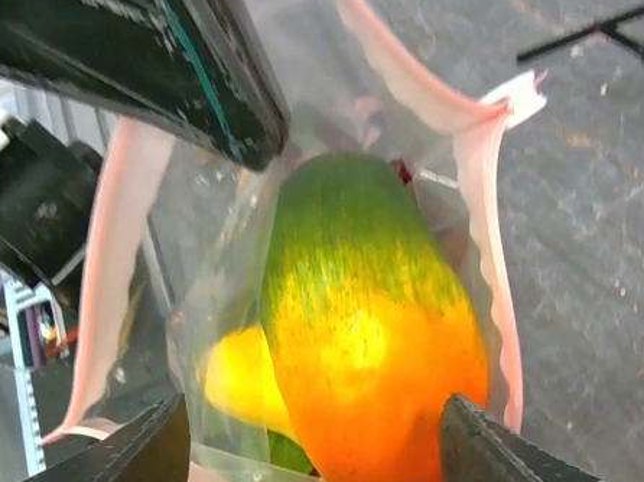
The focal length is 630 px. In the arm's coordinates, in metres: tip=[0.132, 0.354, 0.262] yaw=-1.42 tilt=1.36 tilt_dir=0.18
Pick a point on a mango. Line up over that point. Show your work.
Mango: pixel (368, 334)
Going straight down, the gripper lands at: (318, 415)
Gap right in the image: about 0.014 m
Gap up in the image: about 0.018 m
Image right, in the arm's axes = (cos(yaw), sin(yaw)) = (cos(-1.42), sin(-1.42)) = (0.150, -0.989)
Image up, in the arm's axes = (-sin(yaw), cos(yaw)) = (0.989, 0.150)
Move = gap right * image right + gap up * image up = 0.014 * (0.150, -0.989) + 0.018 * (0.989, 0.150) = (0.020, -0.011) m
Goal = tip + move = (0.132, 0.354) + (0.020, -0.011) = (0.152, 0.343) m
Length of the move = sqrt(0.020^2 + (-0.011)^2) = 0.023 m
Already lined up (within 0.02 m)? 0.023 >= 0.02, so no
